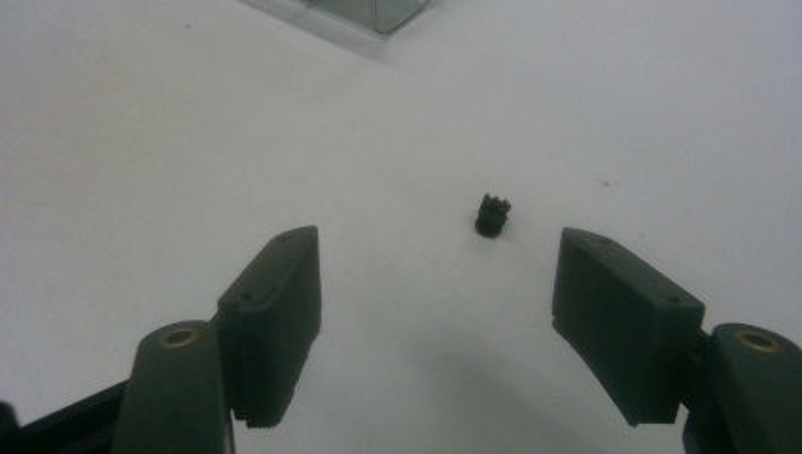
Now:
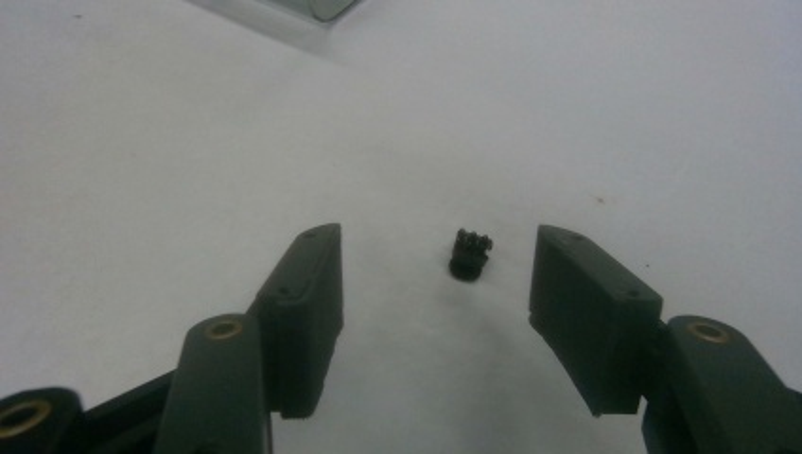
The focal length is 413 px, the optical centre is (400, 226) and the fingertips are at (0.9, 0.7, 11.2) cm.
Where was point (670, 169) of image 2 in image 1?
[672, 161]
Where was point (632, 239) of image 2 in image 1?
[632, 215]
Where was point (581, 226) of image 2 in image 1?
[588, 205]
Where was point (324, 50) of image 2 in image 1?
[382, 58]
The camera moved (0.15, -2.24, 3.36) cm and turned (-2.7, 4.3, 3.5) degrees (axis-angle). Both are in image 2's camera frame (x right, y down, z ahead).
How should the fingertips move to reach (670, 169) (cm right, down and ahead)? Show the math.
Same point in image 1: (672, 161)
Lens distortion: small
Without the rotation = (672, 161) rotated by (2.7, -4.3, -3.5) degrees = (627, 129)
Parallax in x = 627 - 670 = -43 px
Pixels from centre = 627 - 400 = 227 px
Depth = (focal length × move right - pixels from centre × move ahead) / parallax = (413 × 0.15 - 227 × 3.36) / (-43) = (61.95 - 762.72) / (-43) = -700.77 / (-43) = 16.3 cm
Right of the camera ≈ 10.8 cm
Down from the camera ≈ -2.3 cm
Offset = (right, down, depth) - fingertips = (10.8, -2.3, 16.3) - (0.9, 0.7, 11.2) = (9.9, -3.0, 5.1) cm
Would closing now pinch that exact spot? no
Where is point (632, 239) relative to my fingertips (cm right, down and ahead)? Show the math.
Same point in image 1: (632, 215)
Lens distortion: small
Without the rotation = (632, 215) rotated by (2.7, -4.3, -3.5) degrees = (592, 184)
Parallax in y = 184 - 239 = -55 px
Pixels from centre = 184 - 226 = -42 px
Depth = (focal length × move down - pixels from centre × move ahead) / parallax = (413 × (-2.24) - (-42) × 3.36) / (-55) = (-925.12 - (-141.12)) / (-55) = -784 / (-55) = 14.3 cm
Right of the camera = (x - centre x) × depth / focal length = (632 - 400) × 14.3 / 413 = 8.0 cm
Down from the camera = (y - centre y) × depth / focal length = (239 - 226) × 14.3 / 413 = 0.5 cm
Offset = (right, down, depth) - fingertips = (8.0, 0.5, 14.3) - (0.9, 0.7, 11.2) = (7.1, -0.2, 3.1) cm
Would closing now pinch that exact spot? no
